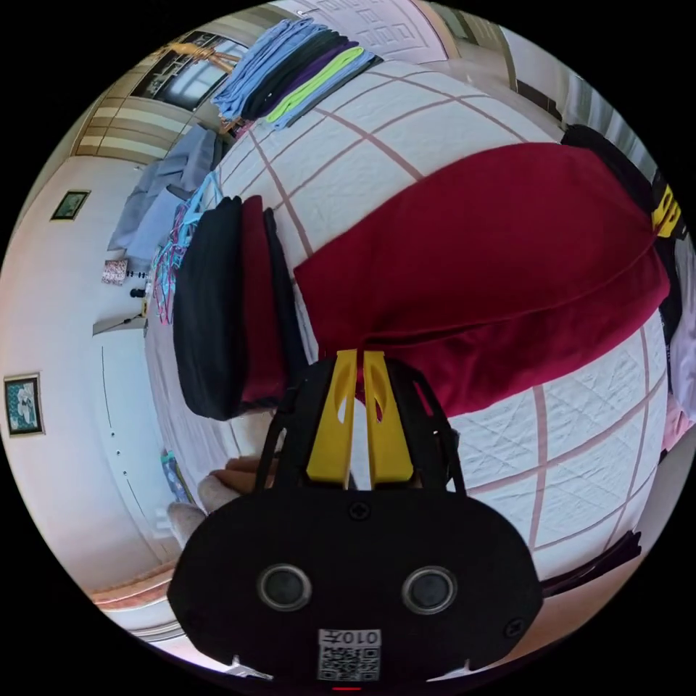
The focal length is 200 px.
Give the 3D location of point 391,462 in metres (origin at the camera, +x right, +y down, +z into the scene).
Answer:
(0.015, 0.037, 0.065)

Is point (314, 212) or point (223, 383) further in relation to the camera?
point (314, 212)

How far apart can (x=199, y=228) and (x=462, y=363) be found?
418 millimetres

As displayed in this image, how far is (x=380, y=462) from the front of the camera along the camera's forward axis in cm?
6.6

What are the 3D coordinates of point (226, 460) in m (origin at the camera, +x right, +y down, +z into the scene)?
(-0.354, 0.301, 0.476)

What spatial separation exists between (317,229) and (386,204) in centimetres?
11.5

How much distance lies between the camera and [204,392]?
19.9cm

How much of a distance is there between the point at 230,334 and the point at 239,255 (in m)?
0.110

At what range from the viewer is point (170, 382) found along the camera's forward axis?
2.403 feet

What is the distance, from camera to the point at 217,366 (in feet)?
0.603

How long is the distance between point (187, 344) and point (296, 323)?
178 mm

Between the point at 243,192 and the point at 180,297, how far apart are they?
334mm

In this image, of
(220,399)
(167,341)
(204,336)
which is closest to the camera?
(220,399)

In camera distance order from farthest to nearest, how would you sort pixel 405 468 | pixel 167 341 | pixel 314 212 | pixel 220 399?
pixel 167 341
pixel 314 212
pixel 220 399
pixel 405 468

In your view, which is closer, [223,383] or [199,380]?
[223,383]

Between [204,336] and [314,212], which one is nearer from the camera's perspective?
[204,336]

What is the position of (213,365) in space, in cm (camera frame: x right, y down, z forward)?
(-14.5, 1.0, 18.8)

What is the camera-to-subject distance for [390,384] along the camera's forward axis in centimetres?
9.8

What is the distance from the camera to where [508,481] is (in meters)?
0.170

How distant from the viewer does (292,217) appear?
0.303 m

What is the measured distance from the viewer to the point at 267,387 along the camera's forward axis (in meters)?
0.230

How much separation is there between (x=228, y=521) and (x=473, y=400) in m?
0.216

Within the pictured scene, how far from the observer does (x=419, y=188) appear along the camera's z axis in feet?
0.637
